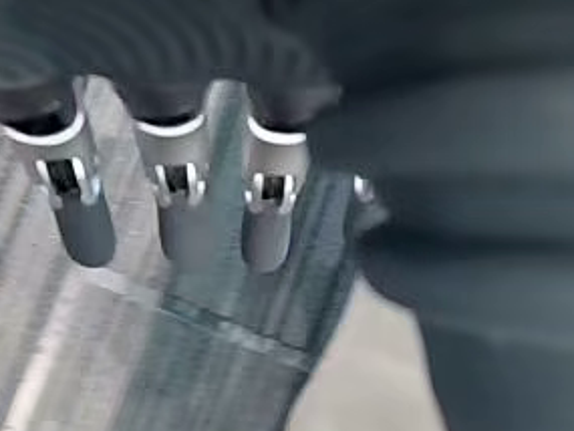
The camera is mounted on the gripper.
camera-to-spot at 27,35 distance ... 8.5 centimetres
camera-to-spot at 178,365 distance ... 66.3 centimetres
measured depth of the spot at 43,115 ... 12.6 centimetres
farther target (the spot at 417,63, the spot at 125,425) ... the spot at 125,425
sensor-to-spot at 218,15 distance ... 7.4 centimetres
